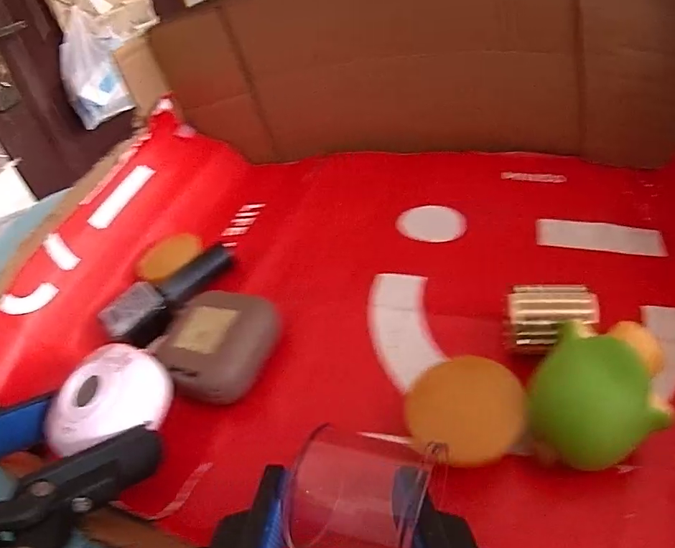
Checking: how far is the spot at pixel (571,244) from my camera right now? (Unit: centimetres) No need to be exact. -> 19 centimetres
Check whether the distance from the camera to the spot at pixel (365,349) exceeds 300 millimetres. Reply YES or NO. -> NO
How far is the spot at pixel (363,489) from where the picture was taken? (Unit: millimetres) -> 94 millimetres
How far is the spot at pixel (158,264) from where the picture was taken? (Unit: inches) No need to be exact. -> 9 inches
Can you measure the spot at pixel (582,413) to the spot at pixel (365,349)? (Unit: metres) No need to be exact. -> 0.09 metres
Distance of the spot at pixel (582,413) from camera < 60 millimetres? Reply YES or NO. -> NO
